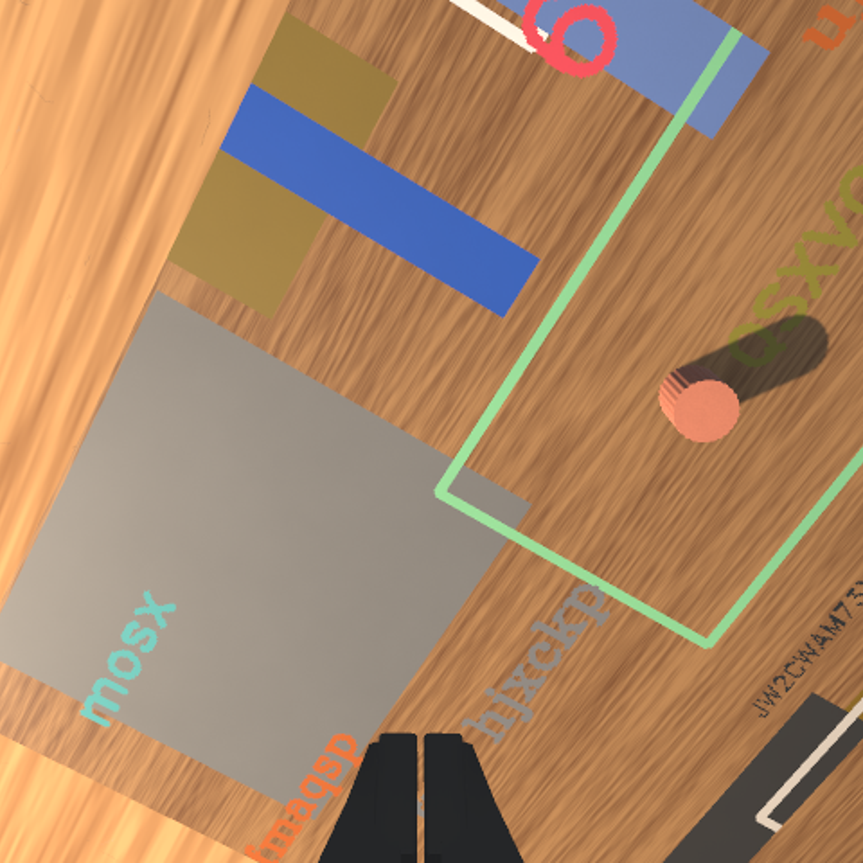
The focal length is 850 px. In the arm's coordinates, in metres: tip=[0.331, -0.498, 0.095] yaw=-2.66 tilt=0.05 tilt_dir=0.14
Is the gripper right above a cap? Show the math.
Cap: pixel (698, 403)
Spot straight below the gripper: (439, 456)
Gap right in the picture ≈ 0.082 m
Gap up in the picture ≈ 0.026 m
Picture right, in the arm's axes = (cos(yaw), sin(yaw)) = (cos(-2.66), sin(-2.66)) = (-0.886, -0.463)
Picture up, in the arm's axes = (-sin(yaw), cos(yaw)) = (0.463, -0.886)
Move = gap right * picture right + gap up * picture up = 0.082 * (-0.886, -0.463) + 0.026 * (0.463, -0.886) = (-0.061, -0.061) m
New position = tip + move = (0.331, -0.498) + (-0.061, -0.061) = (0.270, -0.559) m
Distance to move = sqrt((-0.061)^2 + (-0.061)^2) = 0.086 m
Lined up (within 0.02 m)? 0.086 >= 0.02, so no
